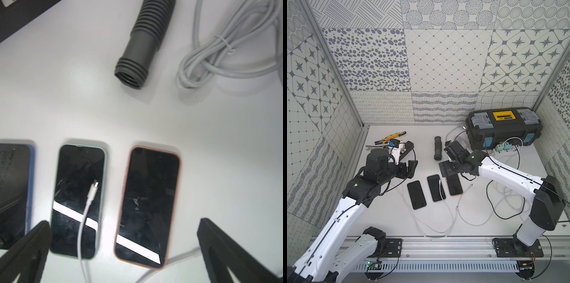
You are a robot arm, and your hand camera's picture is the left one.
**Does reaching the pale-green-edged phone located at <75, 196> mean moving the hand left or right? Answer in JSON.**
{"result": "left"}

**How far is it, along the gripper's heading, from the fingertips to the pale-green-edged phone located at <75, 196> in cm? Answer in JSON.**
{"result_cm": 10.8}

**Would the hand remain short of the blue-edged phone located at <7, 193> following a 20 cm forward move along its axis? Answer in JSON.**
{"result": false}

